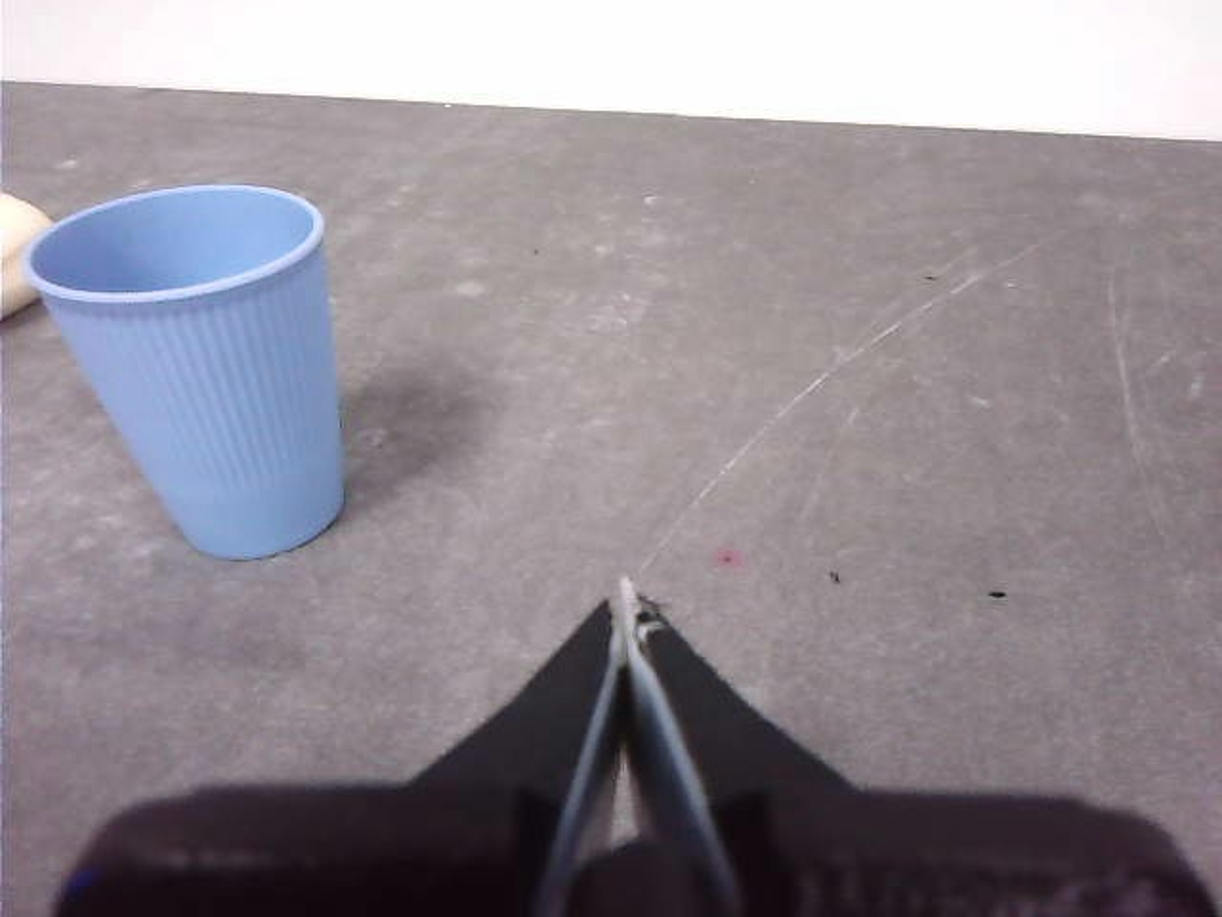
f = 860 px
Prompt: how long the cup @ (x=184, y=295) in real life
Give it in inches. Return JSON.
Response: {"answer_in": 4.7}

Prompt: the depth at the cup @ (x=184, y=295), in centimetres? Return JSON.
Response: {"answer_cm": 22.9}

